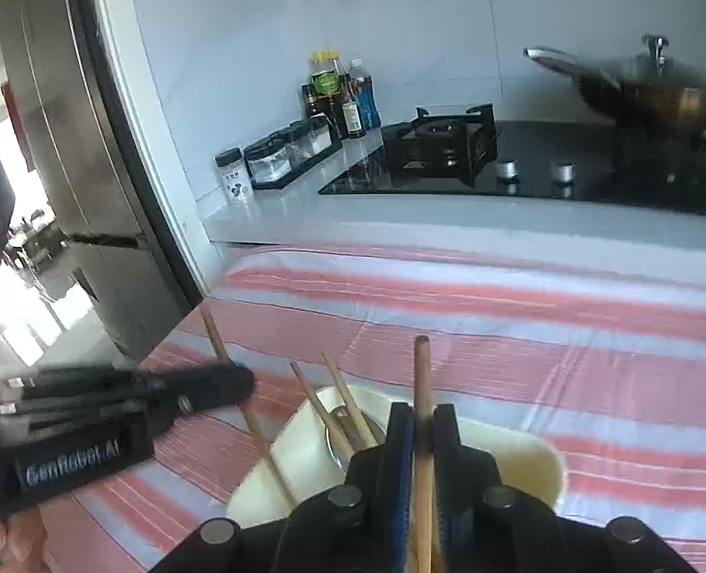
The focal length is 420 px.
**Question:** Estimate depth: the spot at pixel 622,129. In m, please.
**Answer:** Approximately 0.545 meters.

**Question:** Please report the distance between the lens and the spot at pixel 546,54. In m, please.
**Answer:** Approximately 0.366 meters.

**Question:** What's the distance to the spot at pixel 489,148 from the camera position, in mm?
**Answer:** Approximately 749 millimeters.

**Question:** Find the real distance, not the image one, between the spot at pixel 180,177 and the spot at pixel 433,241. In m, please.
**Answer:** Approximately 0.531 meters.

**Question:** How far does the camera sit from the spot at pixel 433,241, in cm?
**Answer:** Approximately 55.4 centimeters.

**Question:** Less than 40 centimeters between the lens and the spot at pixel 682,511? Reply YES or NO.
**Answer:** YES.

